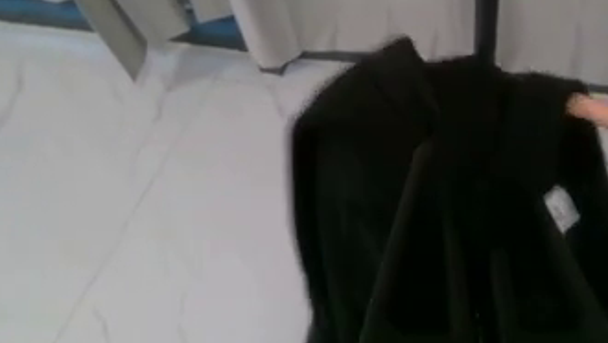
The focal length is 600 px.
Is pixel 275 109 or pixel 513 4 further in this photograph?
pixel 275 109

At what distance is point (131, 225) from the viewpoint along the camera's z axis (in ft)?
4.852

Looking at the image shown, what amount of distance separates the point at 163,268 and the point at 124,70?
0.673 metres

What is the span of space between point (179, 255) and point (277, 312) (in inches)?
10.91

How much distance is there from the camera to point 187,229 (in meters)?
1.443

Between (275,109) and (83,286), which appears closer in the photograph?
(83,286)

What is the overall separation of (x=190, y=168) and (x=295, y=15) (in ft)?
1.586

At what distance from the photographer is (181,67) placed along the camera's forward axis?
1767 millimetres

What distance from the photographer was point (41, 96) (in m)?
1.803

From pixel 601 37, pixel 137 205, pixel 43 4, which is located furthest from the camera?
pixel 43 4

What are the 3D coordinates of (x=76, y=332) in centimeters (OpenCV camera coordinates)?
(-46.4, 33.6, 134.8)

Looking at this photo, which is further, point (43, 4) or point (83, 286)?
point (43, 4)

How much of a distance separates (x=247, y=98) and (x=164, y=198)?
1.129 ft

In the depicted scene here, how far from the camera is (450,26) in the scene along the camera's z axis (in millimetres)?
1458

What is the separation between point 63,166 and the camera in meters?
1.632

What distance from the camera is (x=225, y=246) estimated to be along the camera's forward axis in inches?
54.87

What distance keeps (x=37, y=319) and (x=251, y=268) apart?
1.511ft

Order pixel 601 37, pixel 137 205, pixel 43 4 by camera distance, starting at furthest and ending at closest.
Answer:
pixel 43 4 → pixel 137 205 → pixel 601 37

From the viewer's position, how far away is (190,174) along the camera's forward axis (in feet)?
5.041

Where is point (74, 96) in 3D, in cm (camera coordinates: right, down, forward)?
(-61.9, -20.7, 177.6)

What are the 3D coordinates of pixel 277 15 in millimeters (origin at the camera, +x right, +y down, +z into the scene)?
(-63, -403, 1578)

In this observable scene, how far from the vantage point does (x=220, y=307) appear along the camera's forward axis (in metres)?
1.308
